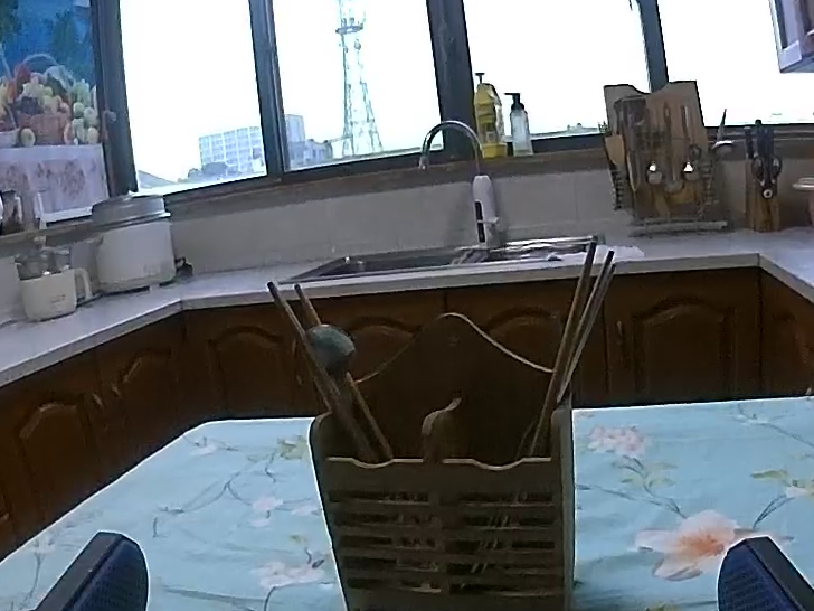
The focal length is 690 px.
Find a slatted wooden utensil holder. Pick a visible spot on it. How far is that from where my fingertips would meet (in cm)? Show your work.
Where the fingertips would meet: pixel (434, 525), depth ≈ 12.9 cm
Slatted wooden utensil holder: pixel (466, 528), depth ≈ 38.5 cm
Ahead = object depth - fingertip depth = 38.5 - 12.9 = 25.6 cm
Right of the fingertips ≈ 2.1 cm
Down from the fingertips ≈ 7.4 cm
Distance = √(ahead² + right² + down²) = √(25.6² + 2.1² + 7.4²) = 26.7 cm
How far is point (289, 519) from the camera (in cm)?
56.6
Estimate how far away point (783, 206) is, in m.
1.835
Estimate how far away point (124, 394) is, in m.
1.510
